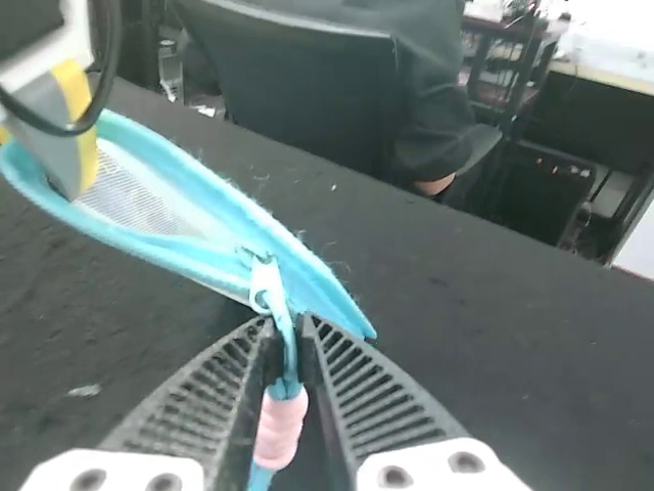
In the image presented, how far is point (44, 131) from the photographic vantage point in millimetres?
138

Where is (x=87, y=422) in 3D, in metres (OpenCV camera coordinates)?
(-0.126, 0.098, 0.252)

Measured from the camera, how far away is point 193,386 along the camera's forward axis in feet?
0.325

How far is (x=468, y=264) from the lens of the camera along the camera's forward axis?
395mm

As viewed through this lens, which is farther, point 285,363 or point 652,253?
point 652,253

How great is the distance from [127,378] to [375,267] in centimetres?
19.9

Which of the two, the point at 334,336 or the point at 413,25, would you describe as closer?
the point at 334,336

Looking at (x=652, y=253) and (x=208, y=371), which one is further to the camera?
(x=652, y=253)

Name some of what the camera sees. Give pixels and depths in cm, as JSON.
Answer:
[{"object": "pink bead", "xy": [278, 421], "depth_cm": 14.1}]

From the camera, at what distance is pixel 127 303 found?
1.055ft

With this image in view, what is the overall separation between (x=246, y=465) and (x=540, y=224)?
1519mm

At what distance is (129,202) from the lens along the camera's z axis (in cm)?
18.2

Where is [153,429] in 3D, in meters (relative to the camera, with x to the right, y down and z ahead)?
(-0.031, 0.035, 0.087)

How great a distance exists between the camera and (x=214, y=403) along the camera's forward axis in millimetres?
94

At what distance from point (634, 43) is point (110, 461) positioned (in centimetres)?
176.7

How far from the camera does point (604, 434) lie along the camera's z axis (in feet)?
0.910

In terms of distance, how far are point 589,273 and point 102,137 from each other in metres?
0.392

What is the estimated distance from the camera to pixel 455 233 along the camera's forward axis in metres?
0.430
